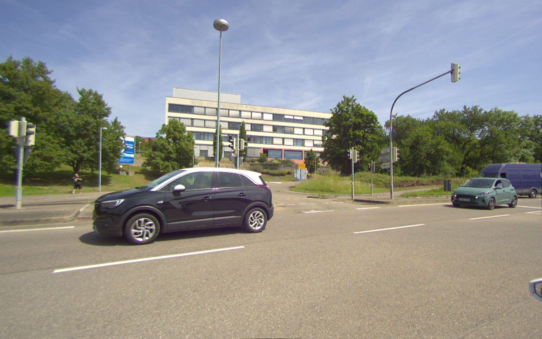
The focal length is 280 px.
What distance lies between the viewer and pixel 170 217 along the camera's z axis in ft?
19.2

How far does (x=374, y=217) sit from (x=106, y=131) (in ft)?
115

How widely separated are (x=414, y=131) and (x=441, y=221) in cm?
3826

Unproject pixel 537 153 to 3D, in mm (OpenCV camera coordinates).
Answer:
(45438, -2962, 47858)

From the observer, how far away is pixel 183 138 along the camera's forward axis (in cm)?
4723

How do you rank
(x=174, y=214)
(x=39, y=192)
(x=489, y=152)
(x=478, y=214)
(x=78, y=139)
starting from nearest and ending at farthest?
(x=174, y=214), (x=478, y=214), (x=39, y=192), (x=78, y=139), (x=489, y=152)

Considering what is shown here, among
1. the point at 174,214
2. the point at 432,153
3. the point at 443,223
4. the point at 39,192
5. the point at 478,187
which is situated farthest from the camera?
the point at 432,153

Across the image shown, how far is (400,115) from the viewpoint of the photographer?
147ft

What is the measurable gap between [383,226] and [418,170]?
39944 millimetres

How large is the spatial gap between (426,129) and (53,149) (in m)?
45.4

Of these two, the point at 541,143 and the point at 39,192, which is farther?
the point at 541,143

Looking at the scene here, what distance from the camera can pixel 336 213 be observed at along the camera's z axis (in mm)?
10141

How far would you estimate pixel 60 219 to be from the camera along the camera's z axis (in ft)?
26.1

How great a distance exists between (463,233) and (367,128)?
37.3 metres

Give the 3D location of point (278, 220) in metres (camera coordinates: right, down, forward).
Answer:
(0.14, 1.24, 7.33)

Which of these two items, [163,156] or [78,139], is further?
[163,156]

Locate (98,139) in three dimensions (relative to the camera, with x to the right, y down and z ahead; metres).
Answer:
(-18.23, -3.16, 29.00)

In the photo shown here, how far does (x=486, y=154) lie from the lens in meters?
45.4

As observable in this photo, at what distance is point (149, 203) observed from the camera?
586 cm

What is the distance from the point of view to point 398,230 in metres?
7.21

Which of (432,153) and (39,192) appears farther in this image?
(432,153)

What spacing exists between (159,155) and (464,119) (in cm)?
4778

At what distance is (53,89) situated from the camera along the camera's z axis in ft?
98.3
